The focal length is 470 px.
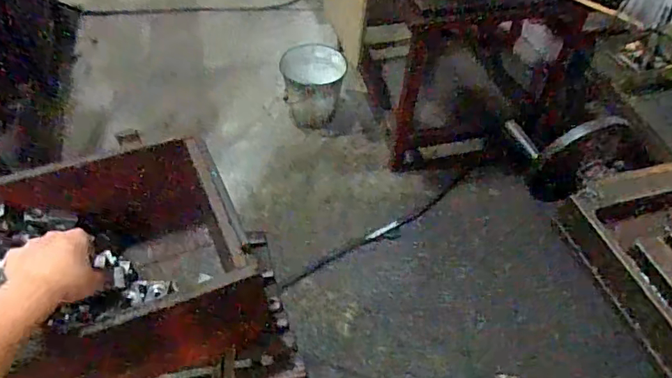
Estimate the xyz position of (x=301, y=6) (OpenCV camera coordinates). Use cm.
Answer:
(-18.5, -97.0, 251.4)

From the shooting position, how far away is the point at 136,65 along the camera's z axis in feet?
6.874

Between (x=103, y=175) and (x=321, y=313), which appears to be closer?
(x=103, y=175)

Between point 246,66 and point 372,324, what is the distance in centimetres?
122.5

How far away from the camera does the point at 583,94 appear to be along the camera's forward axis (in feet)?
5.015

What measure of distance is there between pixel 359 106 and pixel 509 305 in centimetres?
89.0

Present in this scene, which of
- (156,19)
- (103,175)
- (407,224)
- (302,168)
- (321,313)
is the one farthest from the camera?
(156,19)

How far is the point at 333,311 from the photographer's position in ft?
4.720

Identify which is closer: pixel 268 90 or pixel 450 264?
pixel 450 264

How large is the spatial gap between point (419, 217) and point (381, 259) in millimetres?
254

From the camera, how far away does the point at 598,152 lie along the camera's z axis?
57.58 inches

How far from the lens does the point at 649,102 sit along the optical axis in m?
1.432

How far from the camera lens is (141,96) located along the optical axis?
190.0 centimetres

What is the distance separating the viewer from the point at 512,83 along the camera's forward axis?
65.05 inches

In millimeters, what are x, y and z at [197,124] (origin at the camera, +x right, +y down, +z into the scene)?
(-533, -249, 1814)

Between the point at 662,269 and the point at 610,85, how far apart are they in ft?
3.853

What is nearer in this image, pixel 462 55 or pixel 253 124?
pixel 462 55

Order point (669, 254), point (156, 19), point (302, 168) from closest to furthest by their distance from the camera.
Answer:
point (669, 254)
point (302, 168)
point (156, 19)

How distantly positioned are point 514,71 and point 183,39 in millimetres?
1459

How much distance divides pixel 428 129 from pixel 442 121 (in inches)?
2.33

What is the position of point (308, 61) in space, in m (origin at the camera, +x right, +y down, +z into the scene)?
(-0.103, -0.483, 1.794)

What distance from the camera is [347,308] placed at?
1444 millimetres

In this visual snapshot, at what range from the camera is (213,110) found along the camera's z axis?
1.888 m
